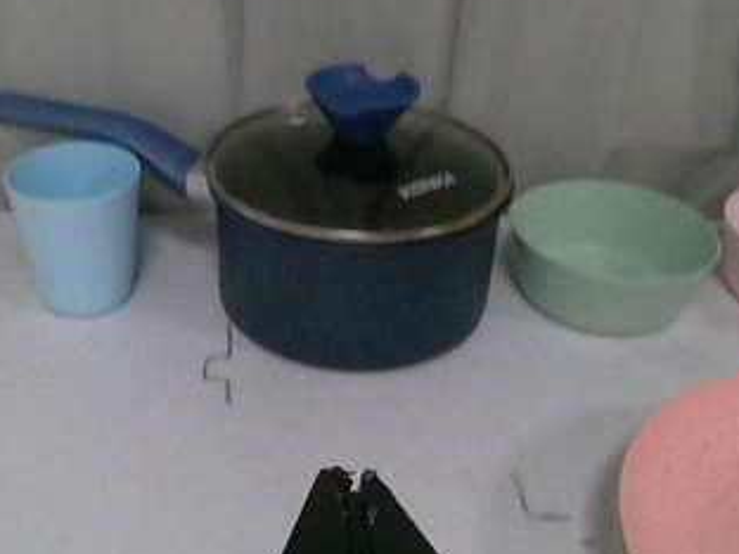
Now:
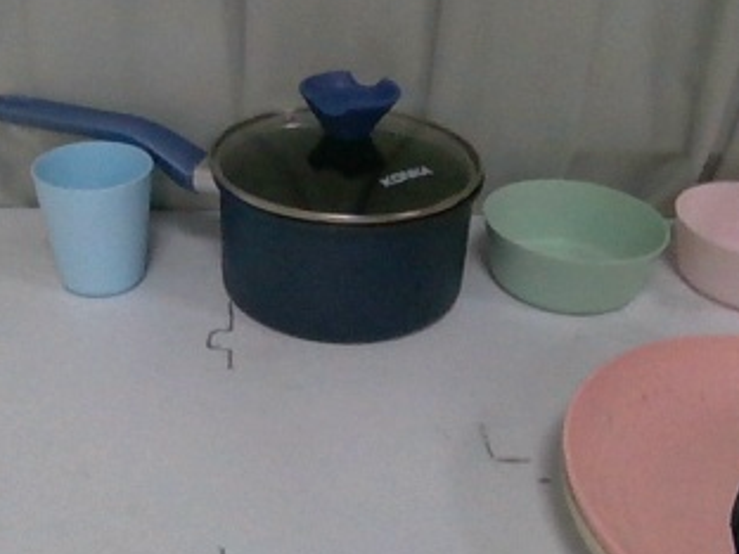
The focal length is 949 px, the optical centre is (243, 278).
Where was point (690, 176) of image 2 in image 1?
[738, 173]
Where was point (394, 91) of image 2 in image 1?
[413, 88]
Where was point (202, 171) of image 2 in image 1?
[196, 176]
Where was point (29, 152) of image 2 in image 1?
[4, 152]
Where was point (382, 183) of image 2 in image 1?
[400, 194]
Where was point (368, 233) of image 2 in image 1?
[384, 253]
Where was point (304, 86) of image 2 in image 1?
[311, 82]
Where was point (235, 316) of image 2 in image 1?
[234, 339]
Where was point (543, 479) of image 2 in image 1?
[588, 541]
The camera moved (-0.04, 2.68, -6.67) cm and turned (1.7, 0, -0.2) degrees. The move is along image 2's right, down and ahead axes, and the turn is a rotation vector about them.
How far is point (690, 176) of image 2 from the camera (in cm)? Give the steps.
Same point in image 1: (738, 173)
Lens distortion: small
Corrected for the turn = (738, 173) rotated by (-1.7, 0, 0.2) degrees = (737, 203)
Disparity in x = 737 - 690 = 47 px
Pixels from centre = 737 - 243 = 494 px
Depth = (focal length * move right - pixels from centre * move ahead) / disparity = (949 * (-0.04) - 494 * (-6.67)) / 47 = (-37.96 - (-3294.98)) / 47 = 3257.02 / 47 = 69.3 cm
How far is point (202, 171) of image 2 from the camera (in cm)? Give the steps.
Same point in image 1: (196, 176)
Lens distortion: small
Corrected for the turn = (196, 176) rotated by (-1.7, 0, 0.2) degrees = (196, 204)
Disparity in y = 204 - 171 = 33 px
Pixels from centre = 204 - 278 = -74 px
Depth = (focal length * move down - pixels from centre * move ahead) / disparity = (949 * 2.68 - (-74) * (-6.67)) / 33 = (2543.32 - 493.58) / 33 = 2049.74 / 33 = 62.1 cm
